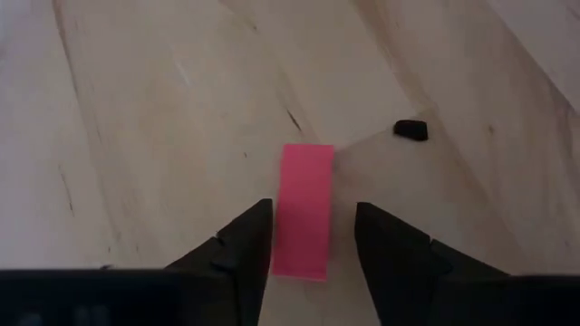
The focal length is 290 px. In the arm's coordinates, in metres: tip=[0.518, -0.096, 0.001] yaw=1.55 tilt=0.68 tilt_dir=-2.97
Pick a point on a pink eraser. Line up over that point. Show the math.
Pink eraser: at (304, 210)
Spot straight below the gripper: (319, 216)
Gap right in the image ~ -0.005 m
Gap up in the image ~ 0.002 m
Image right, in the arm's axes = (cos(yaw), sin(yaw)) = (cos(1.55), sin(1.55)) = (0.021, 1.000)
Image up, in the arm's axes = (-sin(yaw), cos(yaw)) = (-1.000, 0.021)
Move = gap right * image right + gap up * image up = -0.005 * (0.021, 1.000) + 0.002 * (-1.000, 0.021) = (-0.002, -0.005) m
Goal = tip + move = (0.518, -0.096) + (-0.002, -0.005) = (0.516, -0.101) m
Length of the move = sqrt((-0.002)**2 + (-0.005)**2) = 0.005 m
Lined up before the move (within 0.02 m)? 0.005 < 0.02, so yes
